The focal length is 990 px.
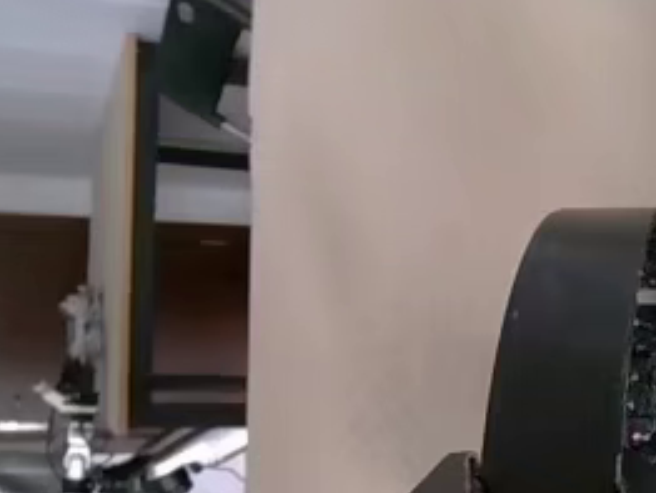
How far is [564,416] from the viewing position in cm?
9.1

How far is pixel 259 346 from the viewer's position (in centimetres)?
71.0

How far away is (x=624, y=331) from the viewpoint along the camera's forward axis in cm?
9.2

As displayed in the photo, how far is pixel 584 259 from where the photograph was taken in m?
0.10

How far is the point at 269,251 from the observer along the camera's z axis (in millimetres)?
689

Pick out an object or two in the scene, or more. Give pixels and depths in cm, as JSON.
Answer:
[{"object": "spoked rotor", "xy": [569, 309], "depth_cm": 9.8}]

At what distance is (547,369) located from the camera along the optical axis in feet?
0.31
